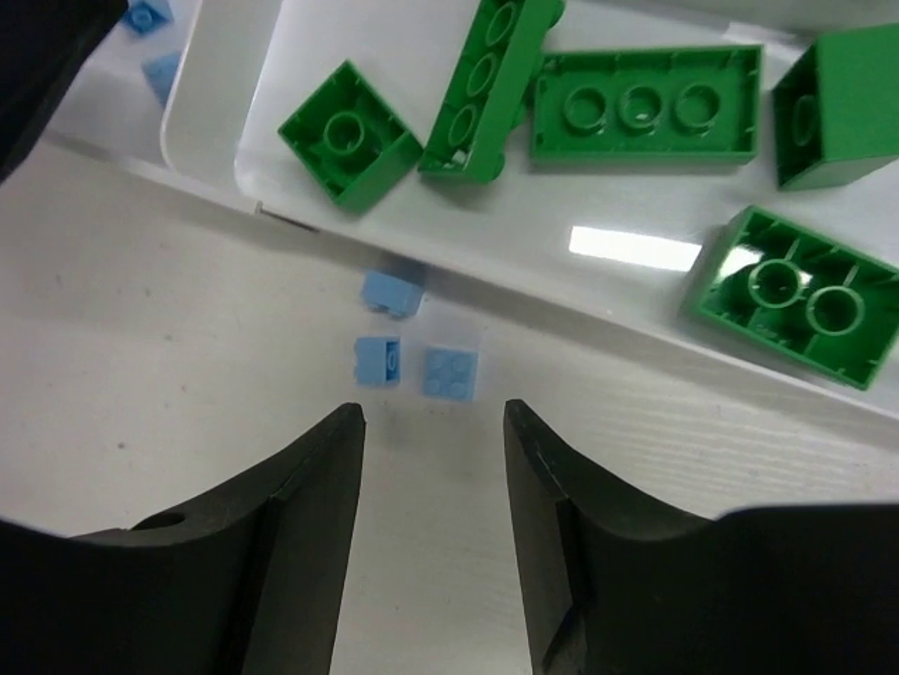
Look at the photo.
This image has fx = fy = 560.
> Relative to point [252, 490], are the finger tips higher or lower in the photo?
higher
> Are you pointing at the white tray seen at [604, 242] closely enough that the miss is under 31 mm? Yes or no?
no
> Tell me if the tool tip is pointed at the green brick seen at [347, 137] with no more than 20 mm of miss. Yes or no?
no
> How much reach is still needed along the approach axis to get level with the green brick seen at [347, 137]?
82 mm
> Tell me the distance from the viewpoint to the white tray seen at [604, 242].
177 mm
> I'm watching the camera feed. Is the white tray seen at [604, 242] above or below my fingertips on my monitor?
above
